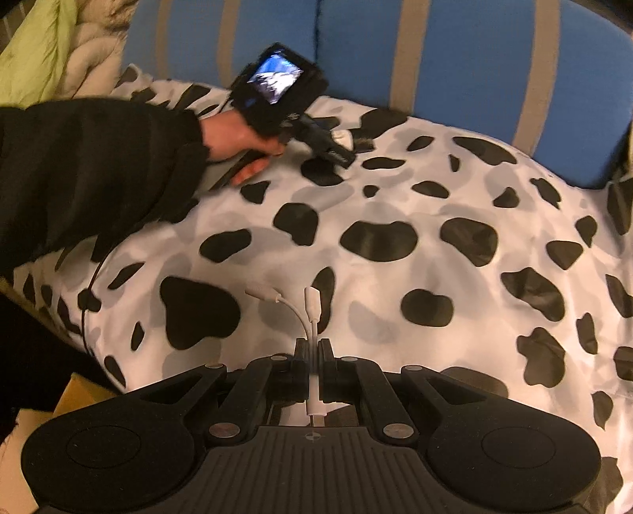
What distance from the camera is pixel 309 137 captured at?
0.999ft

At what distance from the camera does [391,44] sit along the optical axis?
0.37 meters

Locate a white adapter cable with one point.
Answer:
(311, 312)

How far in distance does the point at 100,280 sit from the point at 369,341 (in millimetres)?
337

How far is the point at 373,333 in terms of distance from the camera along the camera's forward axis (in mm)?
257

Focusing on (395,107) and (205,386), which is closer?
(205,386)

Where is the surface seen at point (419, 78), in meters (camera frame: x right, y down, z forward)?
(0.175, -0.326, 0.389)

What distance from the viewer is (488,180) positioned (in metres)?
0.34

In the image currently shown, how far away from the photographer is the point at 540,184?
0.33 meters

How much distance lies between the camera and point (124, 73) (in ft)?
1.80

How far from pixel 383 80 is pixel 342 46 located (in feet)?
0.34

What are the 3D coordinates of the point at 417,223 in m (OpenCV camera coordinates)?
(0.118, -0.059, 0.318)

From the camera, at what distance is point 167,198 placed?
0.917ft

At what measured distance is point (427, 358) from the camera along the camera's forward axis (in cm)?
22.9

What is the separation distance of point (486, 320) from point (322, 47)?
538mm

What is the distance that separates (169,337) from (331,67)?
1.735 ft

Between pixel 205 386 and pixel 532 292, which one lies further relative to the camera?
pixel 532 292

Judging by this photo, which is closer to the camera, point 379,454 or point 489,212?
point 379,454
